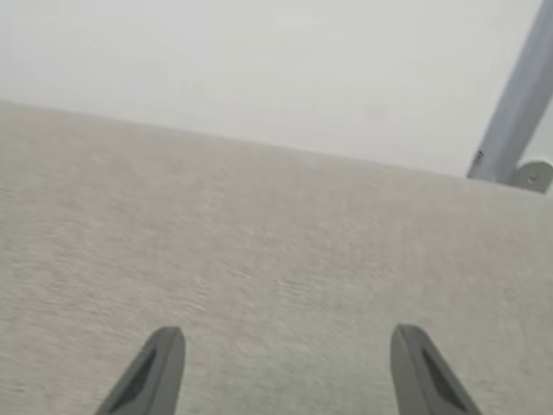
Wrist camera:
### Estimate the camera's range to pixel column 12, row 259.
9.8in

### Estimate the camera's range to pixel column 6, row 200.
11.1in

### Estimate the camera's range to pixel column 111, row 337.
8.8in

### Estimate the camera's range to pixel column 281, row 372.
8.8in

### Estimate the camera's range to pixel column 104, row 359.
8.5in

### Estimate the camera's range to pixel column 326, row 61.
18.6in

